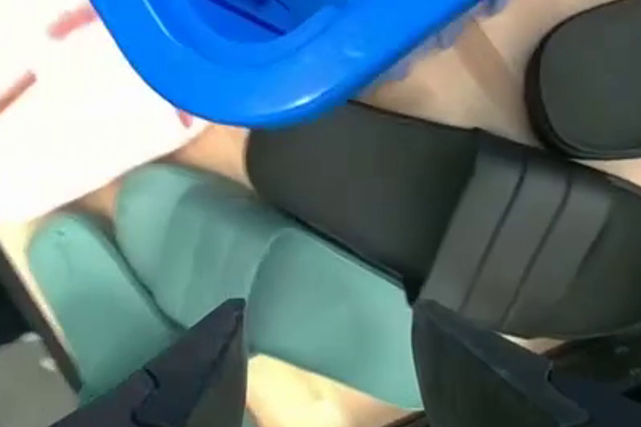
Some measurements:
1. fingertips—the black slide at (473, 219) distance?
~18.4cm
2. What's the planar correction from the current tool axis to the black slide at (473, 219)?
right by 8.3cm and down by 3.4cm
